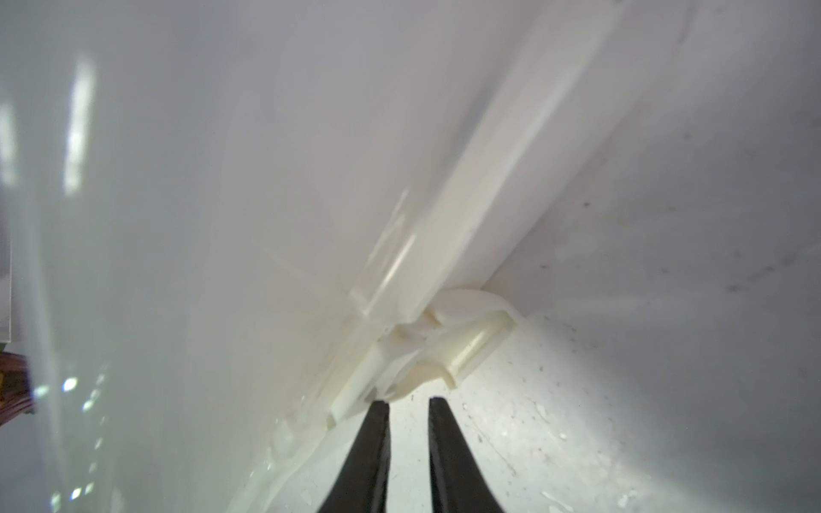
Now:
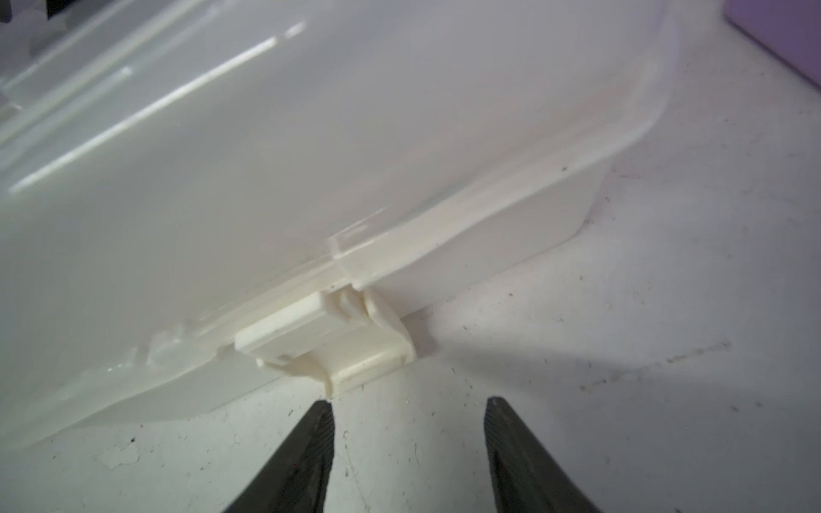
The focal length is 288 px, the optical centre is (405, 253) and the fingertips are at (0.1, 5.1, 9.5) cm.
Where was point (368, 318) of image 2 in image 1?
[442, 326]
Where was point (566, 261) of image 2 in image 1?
[654, 120]
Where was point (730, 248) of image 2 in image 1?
out of view
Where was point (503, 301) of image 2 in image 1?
[580, 217]
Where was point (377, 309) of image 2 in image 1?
[446, 315]
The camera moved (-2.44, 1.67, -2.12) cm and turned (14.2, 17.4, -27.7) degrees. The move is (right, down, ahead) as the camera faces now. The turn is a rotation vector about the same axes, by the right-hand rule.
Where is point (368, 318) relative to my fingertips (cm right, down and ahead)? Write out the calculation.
In image 1: (442, 326)
Lens distortion: small
Corrected for the turn = (442, 326) rotated by (-14.2, -17.4, 27.7) degrees = (294, 398)
Disparity in y = 398 - 318 = 80 px
Pixels from centre = 398 - 253 = 145 px
Depth = (focal length * move down - pixels from centre * move ahead) / disparity = (288 * 1.67 - 145 * (-2.12)) / 80 = (480.96 - (-307.4)) / 80 = 788.36 / 80 = 9.9 cm
Right of the camera = (x - centre x) * depth / focal length = (368 - 405) * 9.9 / 288 = -1.3 cm
Down from the camera = (y - centre y) * depth / focal length = (318 - 253) * 9.9 / 288 = 2.2 cm
Offset = (right, down, depth) - fingertips = (-1.3, 2.2, 9.9) - (0.1, 5.1, 9.5) = (-1.4, -2.9, 0.4) cm
Between the fingers? no
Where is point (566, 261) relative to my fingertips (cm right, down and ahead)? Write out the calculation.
In image 1: (654, 120)
Lens distortion: small, but non-square pixels can throw off triangulation
Estimated depth ≈ 13.9 cm
Right of the camera = (x - centre x) * depth / focal length = (566 - 405) * 13.9 / 288 = 7.8 cm
Down from the camera = (y - centre y) * depth / focal length = (261 - 253) * 13.9 / 288 = 0.4 cm
Offset = (right, down, depth) - fingertips = (7.8, 0.4, 13.9) - (0.1, 5.1, 9.5) = (7.7, -4.7, 4.4) cm
Between the fingers? no
